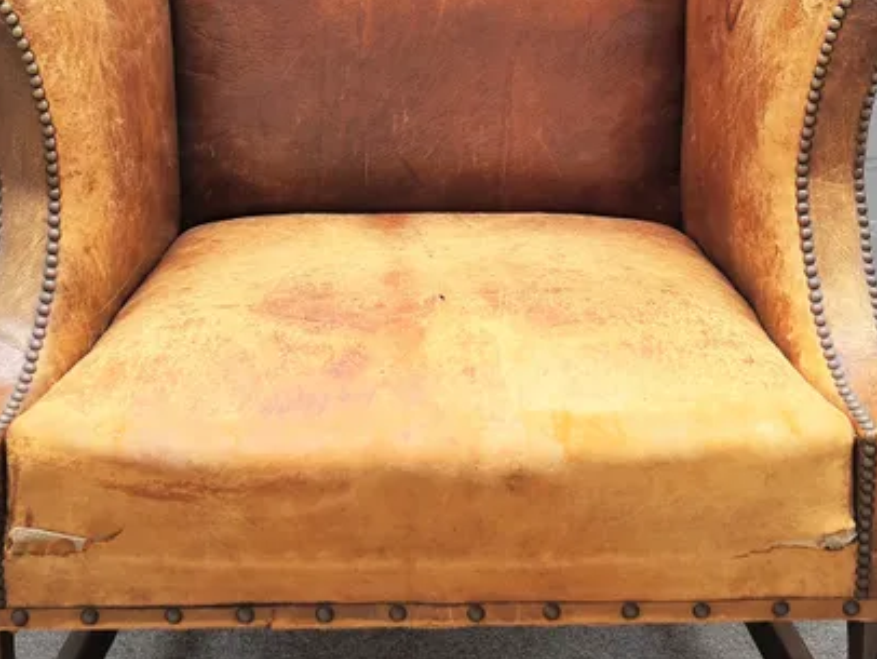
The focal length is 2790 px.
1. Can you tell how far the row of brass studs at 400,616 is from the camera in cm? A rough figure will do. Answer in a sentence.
The row of brass studs at 400,616 sits 189 cm from the camera.
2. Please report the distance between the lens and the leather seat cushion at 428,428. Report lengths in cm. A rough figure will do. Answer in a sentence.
The leather seat cushion at 428,428 appears at a camera distance of 187 cm.
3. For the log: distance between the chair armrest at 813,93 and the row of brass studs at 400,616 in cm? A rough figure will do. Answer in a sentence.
From the chair armrest at 813,93 to the row of brass studs at 400,616 it is 47 cm.
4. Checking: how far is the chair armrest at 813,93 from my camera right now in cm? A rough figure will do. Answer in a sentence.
The chair armrest at 813,93 lies at roughly 199 cm from the camera.
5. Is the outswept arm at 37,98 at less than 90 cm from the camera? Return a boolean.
false
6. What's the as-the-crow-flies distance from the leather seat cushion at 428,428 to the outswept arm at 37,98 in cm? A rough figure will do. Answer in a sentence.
The distance from the leather seat cushion at 428,428 to the outswept arm at 37,98 is 37 cm.
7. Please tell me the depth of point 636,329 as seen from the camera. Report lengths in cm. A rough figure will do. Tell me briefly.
Point 636,329 appears at a camera distance of 197 cm.
